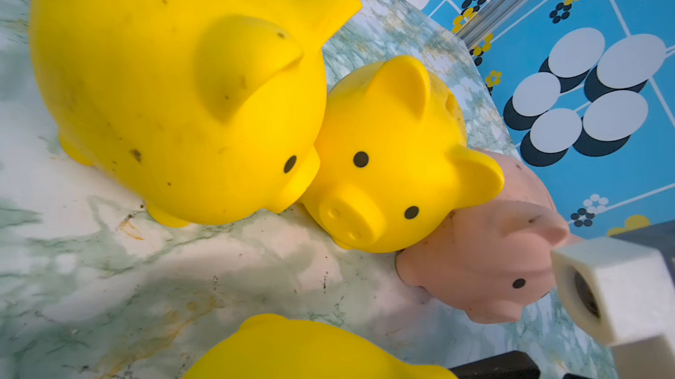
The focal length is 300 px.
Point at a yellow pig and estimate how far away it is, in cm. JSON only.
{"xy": [179, 65], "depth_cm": 9.0}
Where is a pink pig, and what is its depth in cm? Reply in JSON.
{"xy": [482, 261], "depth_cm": 19.3}
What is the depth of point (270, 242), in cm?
18.5
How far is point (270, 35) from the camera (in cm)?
8.2
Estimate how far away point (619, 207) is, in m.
0.521
